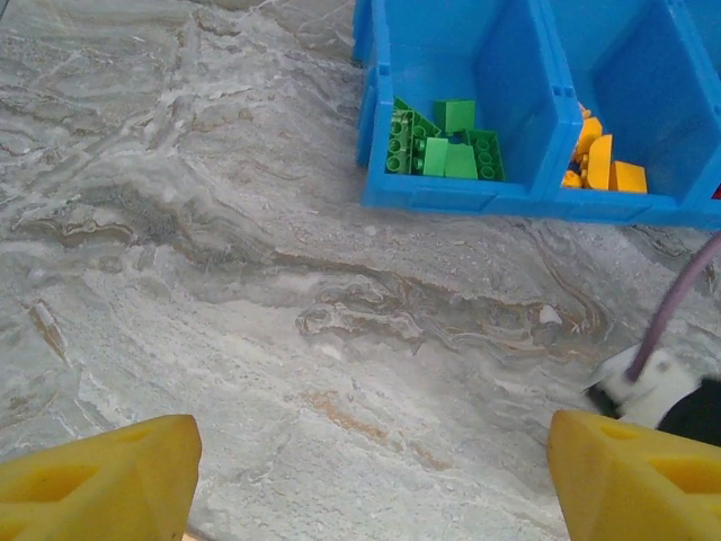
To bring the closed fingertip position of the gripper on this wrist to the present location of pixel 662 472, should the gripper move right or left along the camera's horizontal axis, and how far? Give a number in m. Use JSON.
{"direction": "right", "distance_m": 0.045}

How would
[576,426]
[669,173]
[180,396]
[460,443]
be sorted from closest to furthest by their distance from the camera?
1. [576,426]
2. [180,396]
3. [460,443]
4. [669,173]

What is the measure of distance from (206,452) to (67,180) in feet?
0.831

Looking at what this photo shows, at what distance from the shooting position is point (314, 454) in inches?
12.67

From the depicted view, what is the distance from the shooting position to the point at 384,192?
1.174 ft

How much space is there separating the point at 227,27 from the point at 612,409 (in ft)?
1.613

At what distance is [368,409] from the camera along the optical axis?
34.1 centimetres

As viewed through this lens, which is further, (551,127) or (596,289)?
(596,289)

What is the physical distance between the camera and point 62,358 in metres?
0.316

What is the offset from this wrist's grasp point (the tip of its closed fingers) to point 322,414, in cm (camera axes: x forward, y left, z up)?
(24.1, 3.4, -7.3)

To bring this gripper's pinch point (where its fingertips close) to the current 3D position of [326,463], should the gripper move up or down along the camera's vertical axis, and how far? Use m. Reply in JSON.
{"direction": "down", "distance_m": 0.105}

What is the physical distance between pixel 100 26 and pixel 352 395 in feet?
1.419

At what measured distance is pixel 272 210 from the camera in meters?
0.391

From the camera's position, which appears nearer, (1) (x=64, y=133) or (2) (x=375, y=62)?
(2) (x=375, y=62)

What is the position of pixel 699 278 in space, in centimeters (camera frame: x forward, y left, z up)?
(44.6, -34.0, -0.8)

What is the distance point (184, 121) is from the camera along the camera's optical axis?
1.344ft

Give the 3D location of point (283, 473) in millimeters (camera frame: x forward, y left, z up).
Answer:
(313, 59, -144)

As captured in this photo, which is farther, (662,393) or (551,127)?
(551,127)

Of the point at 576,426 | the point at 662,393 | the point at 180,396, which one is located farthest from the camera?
the point at 180,396

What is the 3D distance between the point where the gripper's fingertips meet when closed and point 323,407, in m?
0.254

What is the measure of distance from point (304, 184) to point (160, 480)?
1.146 ft

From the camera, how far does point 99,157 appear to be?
0.381 metres

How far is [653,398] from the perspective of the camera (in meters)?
0.250

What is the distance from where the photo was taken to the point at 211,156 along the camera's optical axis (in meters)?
0.401

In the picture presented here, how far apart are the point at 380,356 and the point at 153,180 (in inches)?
9.69

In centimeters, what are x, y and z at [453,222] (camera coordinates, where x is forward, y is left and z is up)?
(41.9, -8.3, 4.6)
